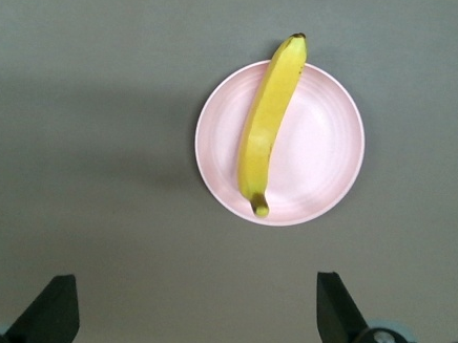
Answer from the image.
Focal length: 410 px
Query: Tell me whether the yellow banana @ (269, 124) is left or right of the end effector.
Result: right
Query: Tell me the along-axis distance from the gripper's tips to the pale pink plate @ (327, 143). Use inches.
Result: 12.8 in
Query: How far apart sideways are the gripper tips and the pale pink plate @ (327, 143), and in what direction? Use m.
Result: right: 0.137 m
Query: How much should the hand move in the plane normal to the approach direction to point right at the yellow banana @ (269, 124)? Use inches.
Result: right: 2.5 in, up: 1.4 in
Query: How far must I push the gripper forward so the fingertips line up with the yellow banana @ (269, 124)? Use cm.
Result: 28.6 cm
